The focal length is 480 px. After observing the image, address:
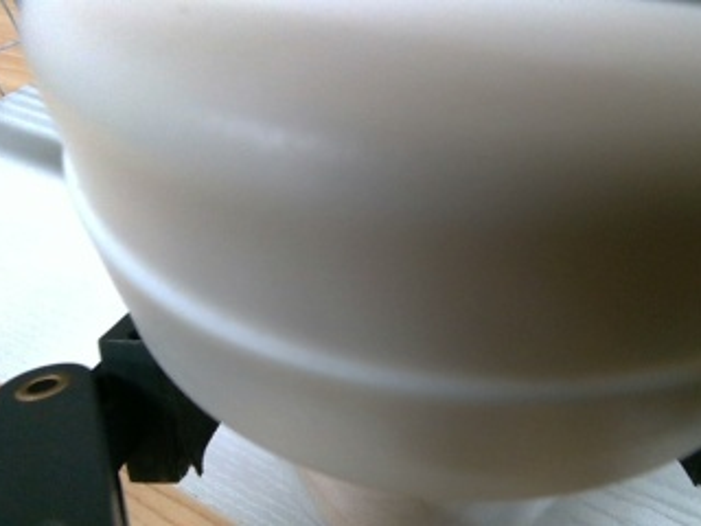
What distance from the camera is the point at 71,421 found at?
63mm

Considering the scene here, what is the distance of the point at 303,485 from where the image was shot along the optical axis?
123 mm

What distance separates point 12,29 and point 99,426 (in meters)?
0.44

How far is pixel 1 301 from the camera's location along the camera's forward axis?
17.5cm

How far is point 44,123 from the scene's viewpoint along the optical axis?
0.26m

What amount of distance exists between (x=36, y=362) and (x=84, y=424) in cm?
11.4

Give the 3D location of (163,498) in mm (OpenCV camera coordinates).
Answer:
(-49, 63, 130)

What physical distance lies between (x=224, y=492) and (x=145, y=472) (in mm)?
50

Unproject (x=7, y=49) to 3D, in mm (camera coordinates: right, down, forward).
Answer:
(-243, -152, 355)

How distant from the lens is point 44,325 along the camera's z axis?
0.546ft

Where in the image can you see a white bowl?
[447,239]

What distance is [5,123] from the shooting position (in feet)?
0.85

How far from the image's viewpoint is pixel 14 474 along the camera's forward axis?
0.06m

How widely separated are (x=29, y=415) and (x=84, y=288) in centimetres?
12.5

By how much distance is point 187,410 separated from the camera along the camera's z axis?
79 millimetres
